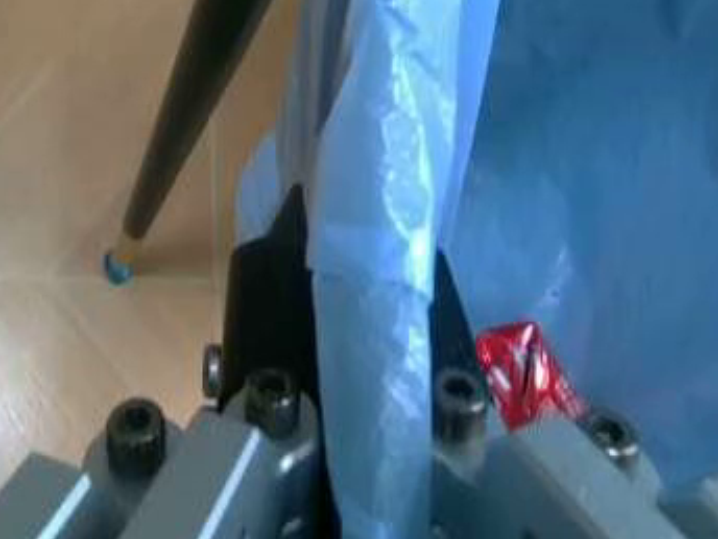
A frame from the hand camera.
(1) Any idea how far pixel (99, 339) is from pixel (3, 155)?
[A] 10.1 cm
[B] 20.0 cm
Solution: B
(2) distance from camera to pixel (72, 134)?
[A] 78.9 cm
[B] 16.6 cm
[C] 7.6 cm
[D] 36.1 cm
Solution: A
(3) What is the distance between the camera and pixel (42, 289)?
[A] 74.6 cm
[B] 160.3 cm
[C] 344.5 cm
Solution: A
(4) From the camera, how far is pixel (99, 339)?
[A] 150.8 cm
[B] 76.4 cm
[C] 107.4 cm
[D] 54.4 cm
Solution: B
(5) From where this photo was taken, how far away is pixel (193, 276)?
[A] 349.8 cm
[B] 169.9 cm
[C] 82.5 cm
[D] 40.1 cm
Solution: C
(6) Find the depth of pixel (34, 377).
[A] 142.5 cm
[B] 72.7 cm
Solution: B
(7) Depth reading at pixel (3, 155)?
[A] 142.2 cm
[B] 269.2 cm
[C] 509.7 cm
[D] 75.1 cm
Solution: D
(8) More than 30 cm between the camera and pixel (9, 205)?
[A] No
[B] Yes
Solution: B
